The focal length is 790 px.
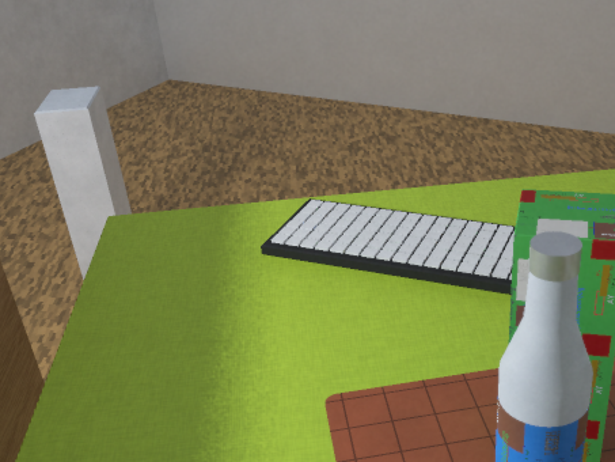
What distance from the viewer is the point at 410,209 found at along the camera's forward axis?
39.90 inches

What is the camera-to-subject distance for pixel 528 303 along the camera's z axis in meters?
0.466

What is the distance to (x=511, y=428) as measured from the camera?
0.496 meters

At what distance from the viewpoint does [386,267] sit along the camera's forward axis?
0.872m

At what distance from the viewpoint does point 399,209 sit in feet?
3.334

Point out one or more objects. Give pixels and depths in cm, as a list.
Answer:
- keyboard [398,245]: 90.1 cm

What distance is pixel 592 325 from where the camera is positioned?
21.11 inches

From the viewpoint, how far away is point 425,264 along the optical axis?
85.9cm
